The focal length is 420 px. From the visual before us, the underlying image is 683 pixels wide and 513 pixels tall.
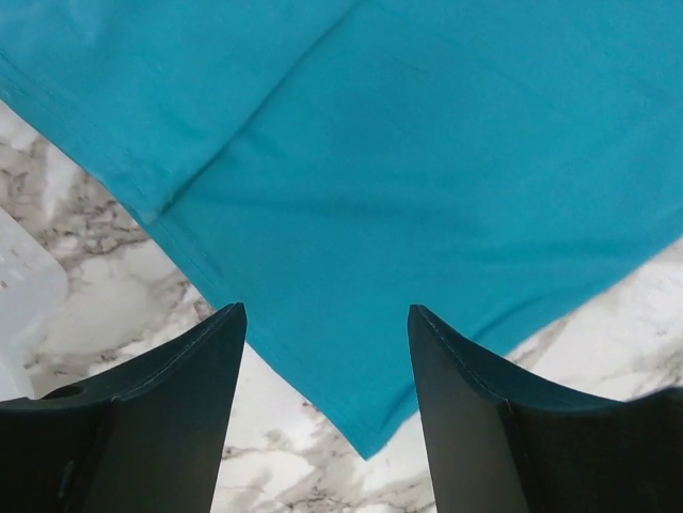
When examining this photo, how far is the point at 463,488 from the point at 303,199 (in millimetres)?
168

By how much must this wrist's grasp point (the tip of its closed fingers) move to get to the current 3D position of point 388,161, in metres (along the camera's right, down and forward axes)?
(0.030, -0.071, 0.071)

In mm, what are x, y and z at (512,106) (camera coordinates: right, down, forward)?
(86, -80, 213)

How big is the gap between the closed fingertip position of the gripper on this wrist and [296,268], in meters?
0.093

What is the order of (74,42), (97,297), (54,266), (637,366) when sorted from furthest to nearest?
1. (637,366)
2. (97,297)
3. (54,266)
4. (74,42)

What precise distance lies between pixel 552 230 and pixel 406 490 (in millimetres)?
210

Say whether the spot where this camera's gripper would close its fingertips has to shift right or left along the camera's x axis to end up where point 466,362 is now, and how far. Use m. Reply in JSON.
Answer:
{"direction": "right", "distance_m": 0.034}

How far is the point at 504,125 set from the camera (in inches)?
8.51

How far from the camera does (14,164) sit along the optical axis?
0.215m

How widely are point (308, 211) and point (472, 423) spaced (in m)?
0.166

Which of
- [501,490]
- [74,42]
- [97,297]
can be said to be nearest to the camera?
[501,490]

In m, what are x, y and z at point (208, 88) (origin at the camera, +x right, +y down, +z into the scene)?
(-0.066, -0.084, 0.203)

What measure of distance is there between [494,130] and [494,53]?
0.037 metres

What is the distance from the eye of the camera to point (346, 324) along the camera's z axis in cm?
25.2

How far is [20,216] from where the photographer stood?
225mm

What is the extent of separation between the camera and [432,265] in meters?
0.241

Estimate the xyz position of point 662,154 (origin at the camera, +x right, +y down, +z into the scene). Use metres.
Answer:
(0.171, -0.058, 0.222)

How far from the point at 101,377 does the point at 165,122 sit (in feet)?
0.497

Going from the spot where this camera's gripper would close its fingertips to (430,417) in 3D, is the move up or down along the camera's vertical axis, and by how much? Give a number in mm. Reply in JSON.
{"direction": "down", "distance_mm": 25}

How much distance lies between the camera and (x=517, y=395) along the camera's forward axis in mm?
73

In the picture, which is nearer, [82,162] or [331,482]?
[82,162]

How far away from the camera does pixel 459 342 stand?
0.107m

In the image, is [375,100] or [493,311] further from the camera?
[493,311]

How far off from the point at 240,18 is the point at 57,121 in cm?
10.1

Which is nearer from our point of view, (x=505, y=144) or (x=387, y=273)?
(x=505, y=144)

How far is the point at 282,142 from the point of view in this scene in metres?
0.215

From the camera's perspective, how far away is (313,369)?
0.262m
